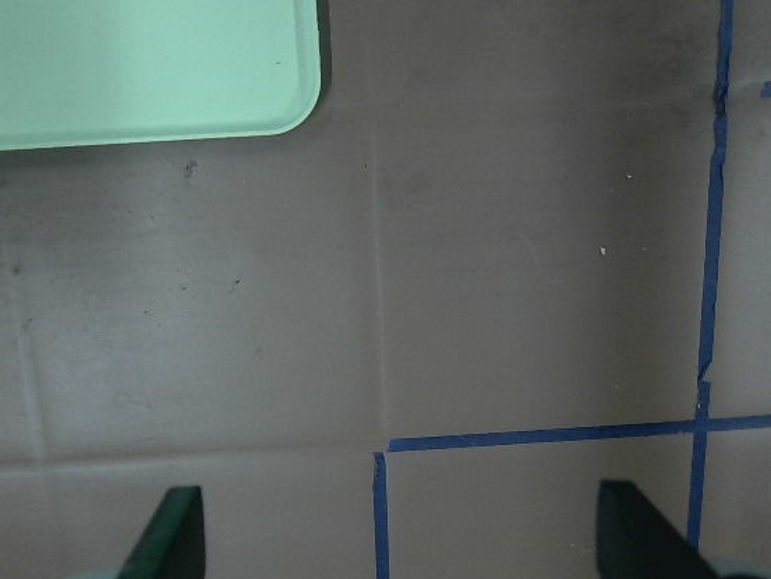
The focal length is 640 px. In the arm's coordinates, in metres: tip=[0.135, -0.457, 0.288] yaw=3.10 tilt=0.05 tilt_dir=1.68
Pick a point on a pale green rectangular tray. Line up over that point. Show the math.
Pale green rectangular tray: pixel (46, 38)
Going straight down, the gripper lands at: (364, 288)
Gap right in the image ≈ -0.199 m
Gap up in the image ≈ 0.168 m
Image right, in the arm's axes = (cos(yaw), sin(yaw)) = (cos(3.10), sin(3.10)) = (-0.999, 0.042)
Image up, in the arm's axes = (-sin(yaw), cos(yaw)) = (-0.042, -0.999)
Move = gap right * image right + gap up * image up = -0.199 * (-0.999, 0.042) + 0.168 * (-0.042, -0.999) = (0.192, -0.176) m
Goal = tip + move = (0.135, -0.457) + (0.192, -0.176) = (0.327, -0.633) m
Distance to move = sqrt(0.192^2 + (-0.176)^2) = 0.260 m
Lined up to begin with (within 0.02 m)? 0.260 >= 0.02, so no
